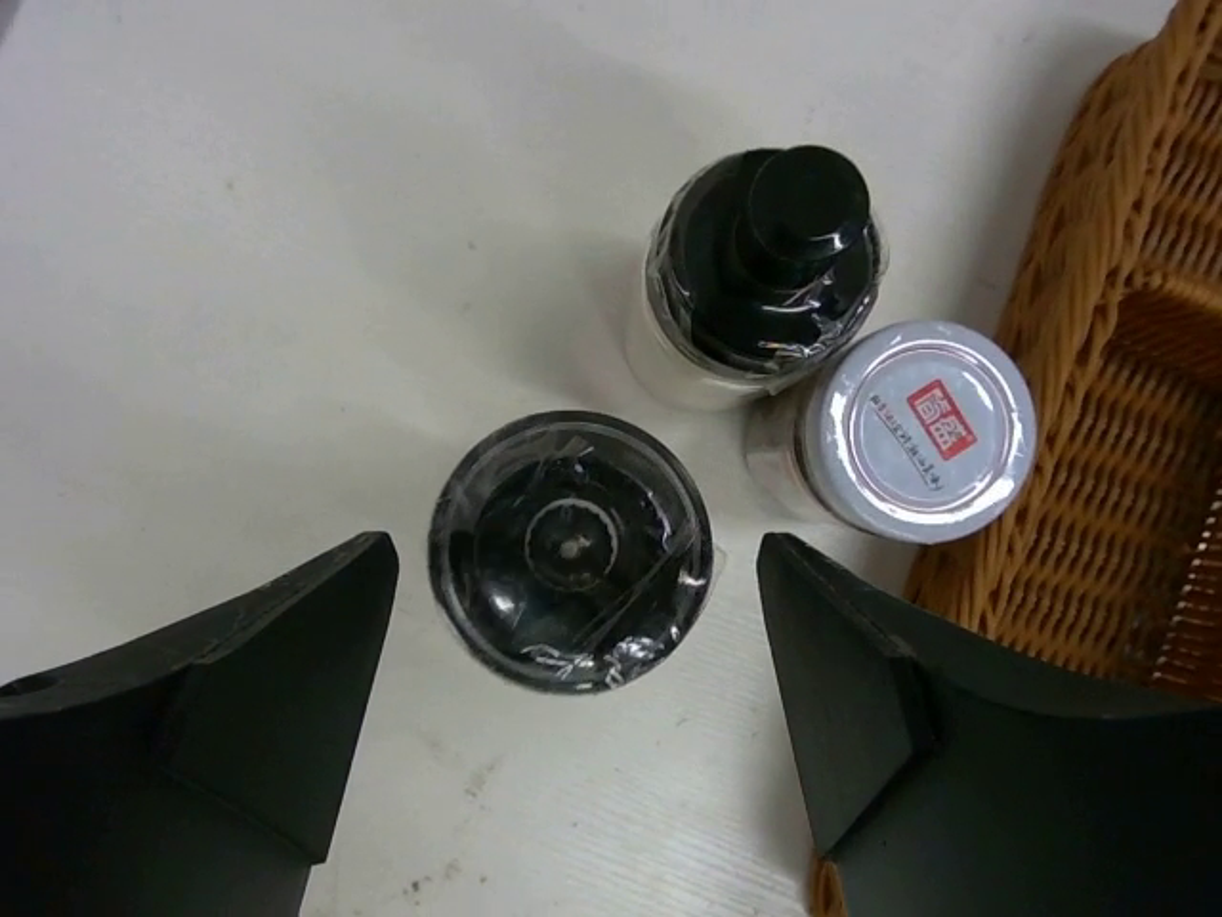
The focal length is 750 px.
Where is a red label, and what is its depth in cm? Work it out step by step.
Pixel: (930, 402)
Edge pixels: (922, 387), (962, 452)
Size in pixels = sqrt((962 - 922)^2 + (452 - 387)^2) = 76 px
Physical size ≈ 2.1 cm
Depth = focal length * physical size / size in pixels = 750 * 2.1 / 76 = 20.7 cm
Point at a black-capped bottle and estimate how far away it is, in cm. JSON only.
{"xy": [766, 262], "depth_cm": 16.3}
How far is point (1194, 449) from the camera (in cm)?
29.0
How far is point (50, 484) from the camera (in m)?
0.288
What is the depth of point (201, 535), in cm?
29.0
